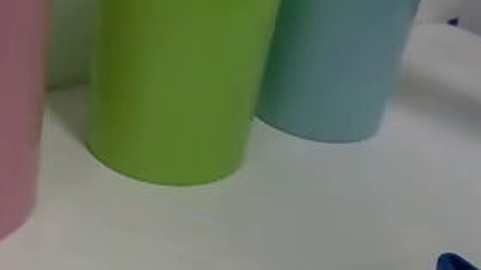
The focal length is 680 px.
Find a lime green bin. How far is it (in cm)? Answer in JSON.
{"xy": [187, 9], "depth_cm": 46.6}
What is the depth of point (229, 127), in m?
0.53
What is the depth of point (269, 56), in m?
0.62
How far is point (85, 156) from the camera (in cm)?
56.3
